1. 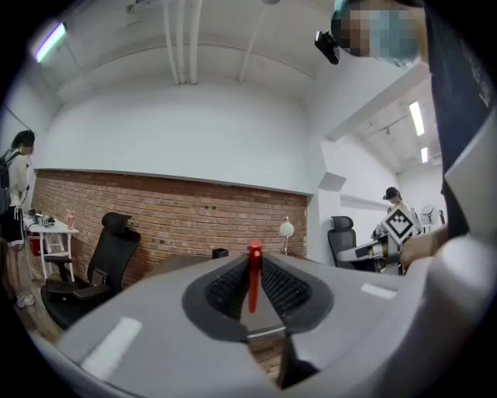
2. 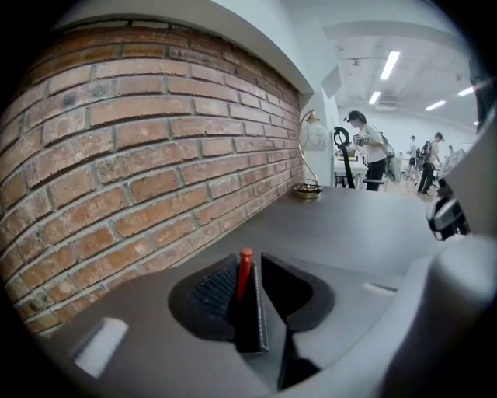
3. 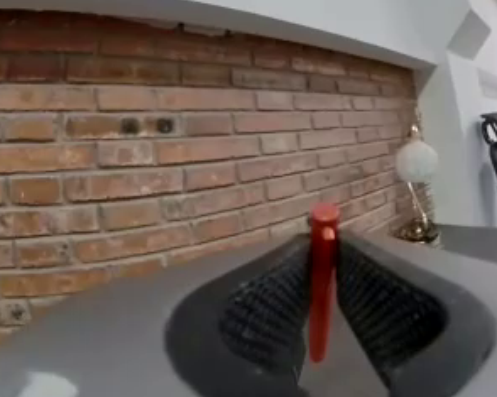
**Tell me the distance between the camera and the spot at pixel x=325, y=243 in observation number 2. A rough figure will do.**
0.27 meters

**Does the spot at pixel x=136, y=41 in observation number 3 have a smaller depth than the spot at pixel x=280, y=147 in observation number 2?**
Yes

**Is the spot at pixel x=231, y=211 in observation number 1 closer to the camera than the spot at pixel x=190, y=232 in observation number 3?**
No

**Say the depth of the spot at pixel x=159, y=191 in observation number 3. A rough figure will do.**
0.55 meters

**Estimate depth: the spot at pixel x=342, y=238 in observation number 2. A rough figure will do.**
0.26 meters

